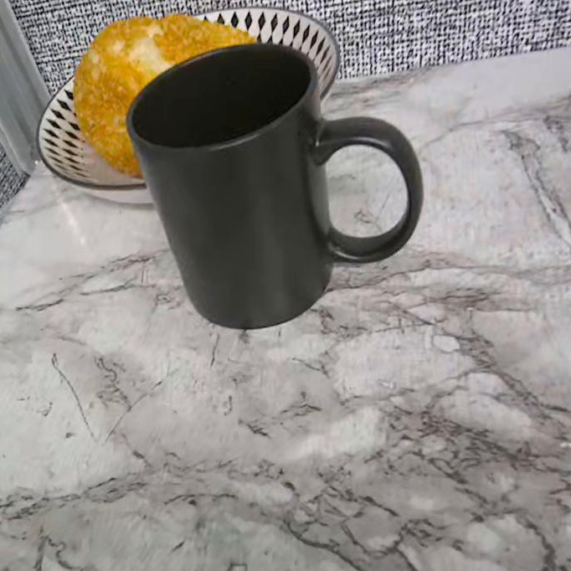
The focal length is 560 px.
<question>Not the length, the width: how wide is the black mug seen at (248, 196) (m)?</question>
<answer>0.102 meters</answer>
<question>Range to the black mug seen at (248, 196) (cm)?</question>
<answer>22.7 centimeters</answer>
